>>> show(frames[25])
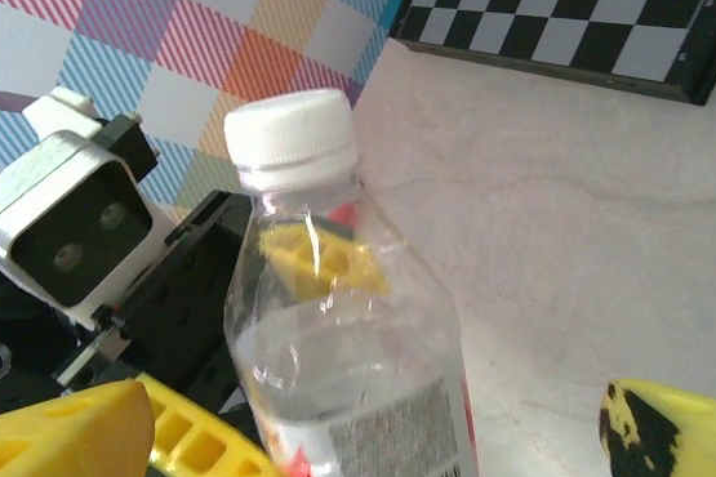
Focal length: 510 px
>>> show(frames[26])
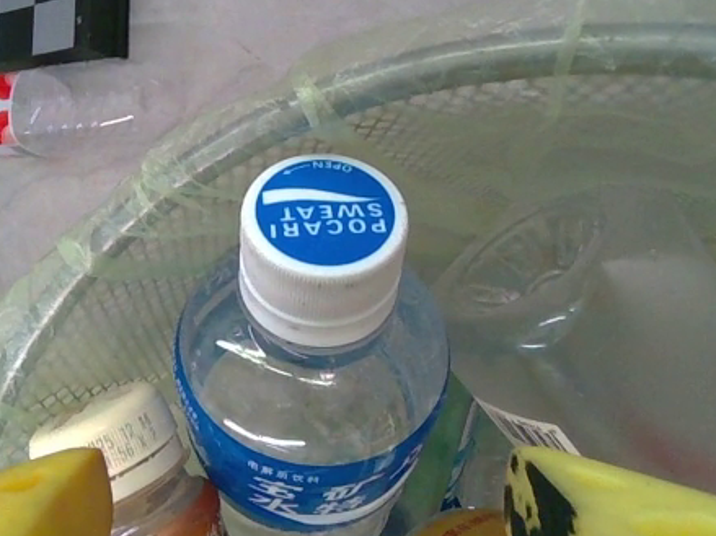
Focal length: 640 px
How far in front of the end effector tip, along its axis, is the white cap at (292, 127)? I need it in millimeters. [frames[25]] 44 millimeters
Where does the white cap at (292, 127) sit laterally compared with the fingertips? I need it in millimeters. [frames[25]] Left: 19 millimeters
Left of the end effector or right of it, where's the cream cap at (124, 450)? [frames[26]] Left
